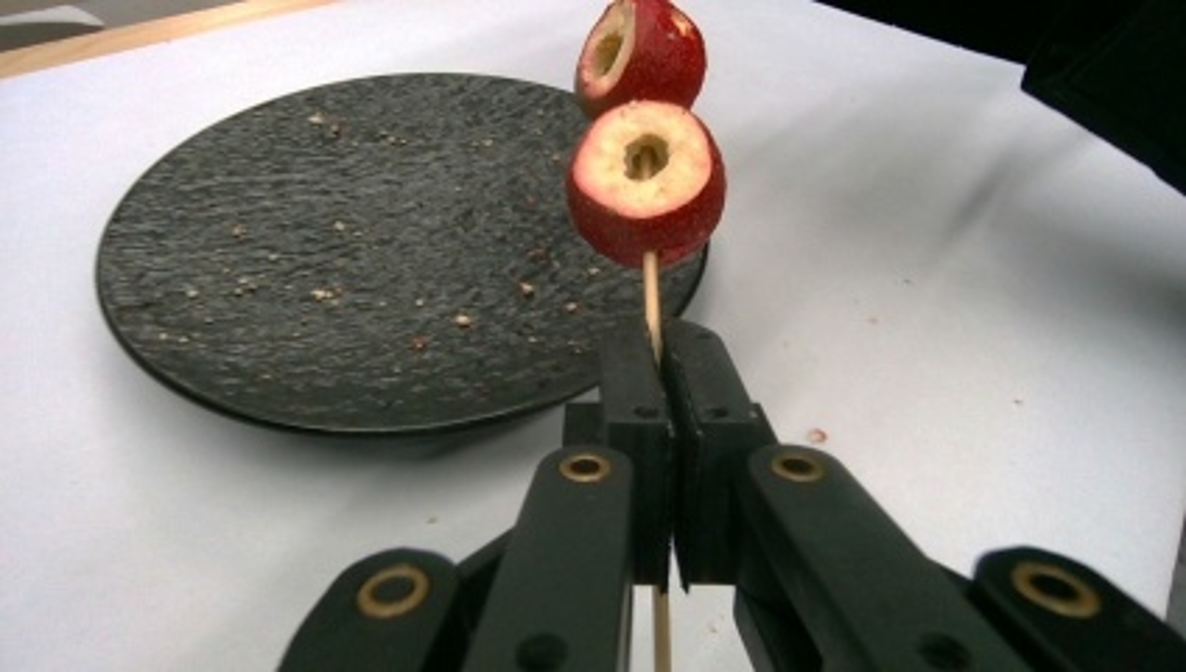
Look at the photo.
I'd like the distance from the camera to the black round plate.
22.3 cm
